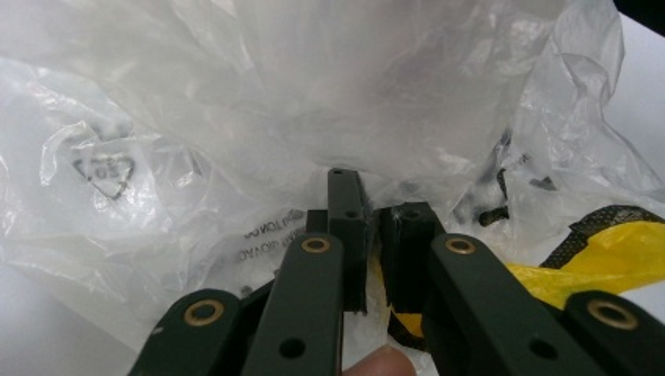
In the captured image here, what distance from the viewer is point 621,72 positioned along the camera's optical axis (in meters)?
0.218

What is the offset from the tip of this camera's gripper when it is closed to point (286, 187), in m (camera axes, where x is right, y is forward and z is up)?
(-0.024, -0.009, 0.008)

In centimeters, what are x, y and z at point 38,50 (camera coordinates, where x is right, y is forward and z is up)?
(-9.9, 11.4, 4.6)

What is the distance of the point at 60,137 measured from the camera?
0.109m

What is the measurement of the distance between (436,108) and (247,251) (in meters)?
0.076

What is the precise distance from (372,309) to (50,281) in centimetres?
9.2

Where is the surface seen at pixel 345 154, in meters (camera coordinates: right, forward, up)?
(0.004, 0.108, 0.011)

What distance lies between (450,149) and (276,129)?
0.057 meters

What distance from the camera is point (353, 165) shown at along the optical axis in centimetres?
10.7

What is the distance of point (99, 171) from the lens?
0.362 ft

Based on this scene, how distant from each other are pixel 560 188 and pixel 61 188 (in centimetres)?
16.1

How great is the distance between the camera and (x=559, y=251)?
97 millimetres

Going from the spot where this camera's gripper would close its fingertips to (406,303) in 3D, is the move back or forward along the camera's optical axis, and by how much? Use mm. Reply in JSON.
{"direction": "back", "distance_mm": 29}

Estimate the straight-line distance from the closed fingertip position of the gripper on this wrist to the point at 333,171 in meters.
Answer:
0.019

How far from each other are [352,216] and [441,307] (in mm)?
29

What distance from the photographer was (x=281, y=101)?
0.385 ft

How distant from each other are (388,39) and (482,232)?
0.234ft

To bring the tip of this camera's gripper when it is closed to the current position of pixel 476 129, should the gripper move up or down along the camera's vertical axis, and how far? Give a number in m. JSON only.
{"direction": "up", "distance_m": 0.027}

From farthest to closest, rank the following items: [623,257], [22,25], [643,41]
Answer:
1. [643,41]
2. [22,25]
3. [623,257]

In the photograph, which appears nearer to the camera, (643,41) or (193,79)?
(193,79)

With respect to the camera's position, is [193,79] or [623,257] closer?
[623,257]

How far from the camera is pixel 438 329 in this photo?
0.076 m

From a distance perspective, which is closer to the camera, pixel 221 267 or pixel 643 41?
pixel 221 267

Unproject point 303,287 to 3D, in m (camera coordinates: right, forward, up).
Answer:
(-0.005, 0.062, -0.018)

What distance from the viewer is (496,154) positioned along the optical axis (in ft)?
0.382

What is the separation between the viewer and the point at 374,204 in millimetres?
97

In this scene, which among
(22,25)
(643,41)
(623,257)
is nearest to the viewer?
(623,257)
